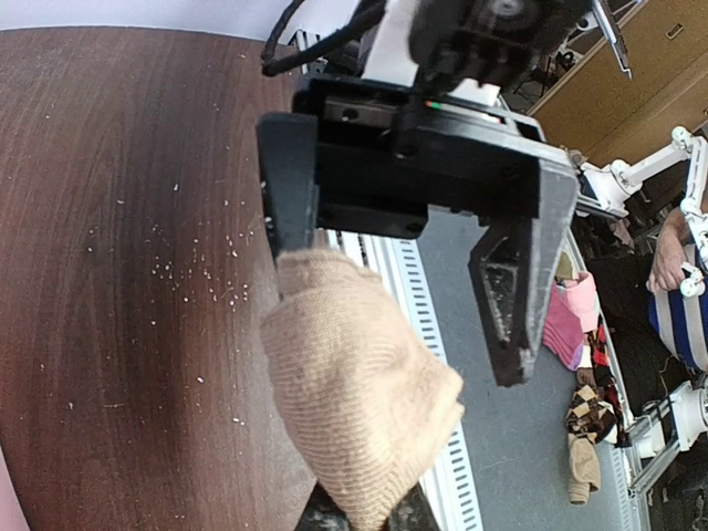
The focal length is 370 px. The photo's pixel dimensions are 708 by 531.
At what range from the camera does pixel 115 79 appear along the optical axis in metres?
0.414

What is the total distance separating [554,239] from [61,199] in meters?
0.463

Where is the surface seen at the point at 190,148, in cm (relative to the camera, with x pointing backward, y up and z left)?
(-42.3, 16.4, 22.1)

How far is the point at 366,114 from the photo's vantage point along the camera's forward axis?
5.12 inches

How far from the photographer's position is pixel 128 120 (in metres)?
0.399

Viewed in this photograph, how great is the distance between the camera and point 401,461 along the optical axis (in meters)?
0.069

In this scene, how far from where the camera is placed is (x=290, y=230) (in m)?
0.108

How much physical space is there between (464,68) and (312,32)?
732 millimetres

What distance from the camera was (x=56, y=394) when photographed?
0.251 meters

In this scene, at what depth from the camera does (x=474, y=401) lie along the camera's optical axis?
0.439 metres

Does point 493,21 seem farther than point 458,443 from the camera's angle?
No

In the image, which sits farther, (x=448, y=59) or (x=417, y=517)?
(x=448, y=59)

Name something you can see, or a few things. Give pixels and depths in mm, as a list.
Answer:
- sock (354,387): 69 mm

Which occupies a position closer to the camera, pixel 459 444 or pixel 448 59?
pixel 448 59

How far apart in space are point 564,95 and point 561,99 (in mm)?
42

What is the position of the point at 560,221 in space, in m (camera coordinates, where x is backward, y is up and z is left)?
(-0.120, 0.020, -0.070)

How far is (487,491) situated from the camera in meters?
0.392

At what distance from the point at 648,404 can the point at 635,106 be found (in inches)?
87.23
